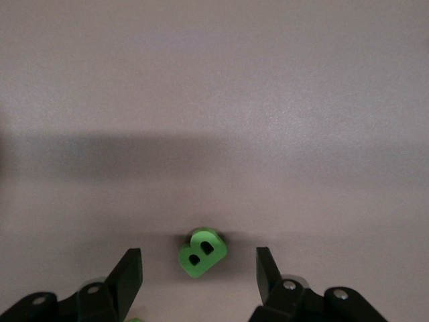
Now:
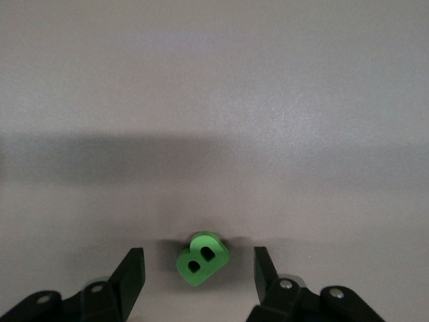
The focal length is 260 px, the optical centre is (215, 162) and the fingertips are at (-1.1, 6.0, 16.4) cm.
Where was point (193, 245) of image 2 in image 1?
[194, 240]
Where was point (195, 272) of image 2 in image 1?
[195, 265]
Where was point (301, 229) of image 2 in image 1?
[293, 225]
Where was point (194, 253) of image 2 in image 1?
[194, 248]
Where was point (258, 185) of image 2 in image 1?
[253, 184]
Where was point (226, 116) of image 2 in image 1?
[224, 120]
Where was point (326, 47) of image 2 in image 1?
[317, 56]
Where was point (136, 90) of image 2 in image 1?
[140, 96]
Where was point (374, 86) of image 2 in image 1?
[361, 92]
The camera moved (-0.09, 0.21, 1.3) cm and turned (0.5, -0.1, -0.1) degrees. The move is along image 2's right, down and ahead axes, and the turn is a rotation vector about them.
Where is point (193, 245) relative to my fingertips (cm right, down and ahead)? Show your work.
Same point in image 1: (194, 240)
Lens distortion: small
With the camera's turn undone = (194, 240) rotated by (-0.5, 0.1, 0.1) degrees = (194, 242)
Parallax in y = 242 - 245 = -3 px, too small to triangulate
Depth ≈ 16.1 cm
Right of the camera = (x - centre x) × depth / focal length = (193 - 215) × 16.1 / 260 = -1.4 cm
Down from the camera = (y - centre y) × depth / focal length = (245 - 162) × 16.1 / 260 = 5.1 cm
Offset = (right, down, depth) - fingertips = (-1.4, 5.1, 16.1) - (-1.1, 6.0, 16.4) = (-0.3, -0.9, -0.3) cm
Would closing now pinch that exact spot? yes
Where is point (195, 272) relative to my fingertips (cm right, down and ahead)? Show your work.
Same point in image 1: (195, 265)
Lens distortion: small
With the camera's turn undone = (195, 265) rotated by (-0.5, 0.1, 0.1) degrees = (195, 268)
Parallax in y = 268 - 272 = -4 px, too small to triangulate
Depth ≈ 16.3 cm
Right of the camera = (x - centre x) × depth / focal length = (195 - 215) × 16.3 / 260 = -1.3 cm
Down from the camera = (y - centre y) × depth / focal length = (272 - 162) × 16.3 / 260 = 6.9 cm
Offset = (right, down, depth) - fingertips = (-1.3, 6.9, 16.3) - (-1.1, 6.0, 16.4) = (-0.2, 0.9, -0.1) cm
Would closing now pinch that exact spot? yes
